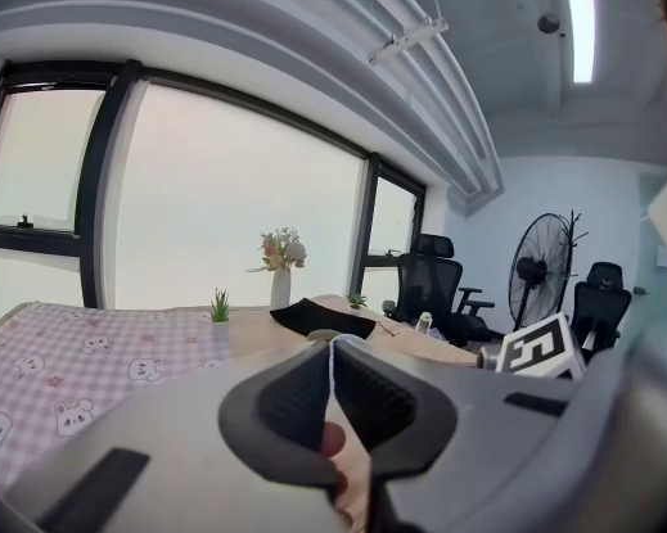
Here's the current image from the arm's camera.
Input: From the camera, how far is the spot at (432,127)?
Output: approx. 118.9 cm
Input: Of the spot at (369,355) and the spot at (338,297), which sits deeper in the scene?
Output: the spot at (338,297)
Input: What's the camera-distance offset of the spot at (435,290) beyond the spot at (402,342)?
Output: approx. 77.6 cm
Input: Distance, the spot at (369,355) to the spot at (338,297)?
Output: approx. 96.4 cm
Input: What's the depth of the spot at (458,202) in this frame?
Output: approx. 216.0 cm
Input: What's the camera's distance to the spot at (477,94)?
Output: approx. 164.8 cm
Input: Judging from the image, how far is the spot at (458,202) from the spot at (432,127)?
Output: approx. 130.7 cm
